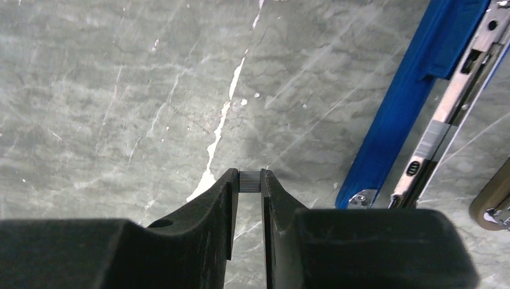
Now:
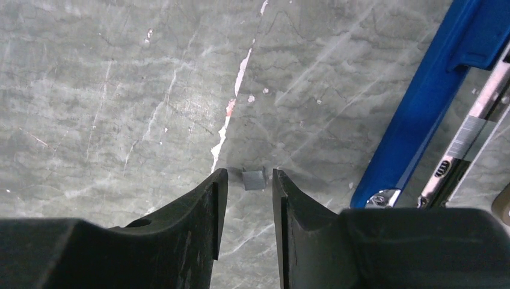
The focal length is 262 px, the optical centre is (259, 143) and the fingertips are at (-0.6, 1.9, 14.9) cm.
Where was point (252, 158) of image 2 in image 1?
[244, 157]
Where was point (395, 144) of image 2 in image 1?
[375, 147]
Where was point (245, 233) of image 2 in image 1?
[237, 228]
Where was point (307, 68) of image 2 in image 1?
[294, 76]
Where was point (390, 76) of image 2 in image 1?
[368, 84]
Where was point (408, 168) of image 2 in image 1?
[385, 169]
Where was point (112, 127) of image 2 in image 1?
[119, 125]
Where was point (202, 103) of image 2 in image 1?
[200, 105]
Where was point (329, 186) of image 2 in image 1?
[315, 185]
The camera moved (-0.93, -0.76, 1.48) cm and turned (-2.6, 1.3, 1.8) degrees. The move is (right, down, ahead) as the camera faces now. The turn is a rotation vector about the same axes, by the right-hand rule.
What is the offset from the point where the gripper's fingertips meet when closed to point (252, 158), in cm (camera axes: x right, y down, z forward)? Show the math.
In image 1: (244, 157)
Lens distortion: small
With the camera's turn undone = (244, 157) rotated by (2.6, -1.3, -1.8) degrees = (238, 146)
Parallax in x = 238 - 252 = -14 px
Pixels from centre = 238 - 259 = -21 px
Depth = (focal length · move right - pixels from centre · move ahead) / parallax = (262 · (-0.93) - (-21) · 1.48) / (-14) = (-243.66 - (-31.08)) / (-14) = -212.58 / (-14) = 15.2 cm
Right of the camera = (x - centre x) · depth / focal length = (252 - 259) · 15.2 / 262 = -0.4 cm
Down from the camera = (y - centre y) · depth / focal length = (158 - 143) · 15.2 / 262 = 0.9 cm
From the fingertips = (right, down, depth) - fingertips = (-0.4, 0.9, 15.2) - (-0.6, 1.9, 14.9) = (0.2, -1.0, 0.3) cm
Between the fingers? maybe
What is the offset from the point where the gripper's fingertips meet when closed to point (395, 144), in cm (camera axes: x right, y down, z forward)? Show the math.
In image 1: (375, 147)
Lens distortion: small
With the camera's turn undone = (375, 147) rotated by (2.6, -1.3, -1.8) degrees = (368, 132)
Parallax in x = 368 - 395 = -27 px
Pixels from centre = 368 - 259 = 109 px
Depth = (focal length · move right - pixels from centre · move ahead) / parallax = (262 · (-0.93) - 109 · 1.48) / (-27) = (-243.66 - 161.32) / (-27) = -404.98 / (-27) = 15.0 cm
Right of the camera = (x - centre x) · depth / focal length = (395 - 259) · 15.0 / 262 = 7.8 cm
Down from the camera = (y - centre y) · depth / focal length = (144 - 143) · 15.0 / 262 = 0.1 cm
From the fingertips = (right, down, depth) - fingertips = (7.8, 0.1, 15.0) - (-0.6, 1.9, 14.9) = (8.4, -1.8, 0.1) cm
Between the fingers? no
